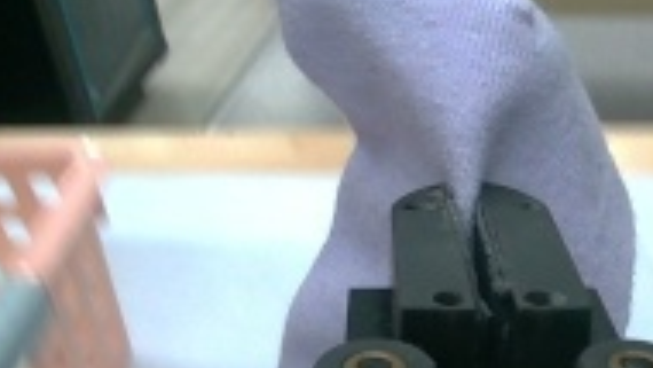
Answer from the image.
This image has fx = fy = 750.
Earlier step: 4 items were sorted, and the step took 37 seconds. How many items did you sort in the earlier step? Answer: You sorted 4 items in the earlier step.
Out of pixel [513, 67] and pixel [67, 362], which is closer in? Answer: Pixel [513, 67]
Which of pixel [269, 122] and the lilac sock at [434, 60] is at the front, depth-wise? Answer: The lilac sock at [434, 60]
What depth does the camera see pixel [170, 177] at? No need to be exact. Say it as you would aloud. Answer: Thirty-eight centimetres
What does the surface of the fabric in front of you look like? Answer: It has a fine knitted texture.
how much behind pixel [183, 276] is pixel [214, 149]
No need to be exact. Say it as you would aloud. Answer: Thirteen centimetres
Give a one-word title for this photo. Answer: Grip
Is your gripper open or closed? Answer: It is closed, with fabric pinched between its jaws.
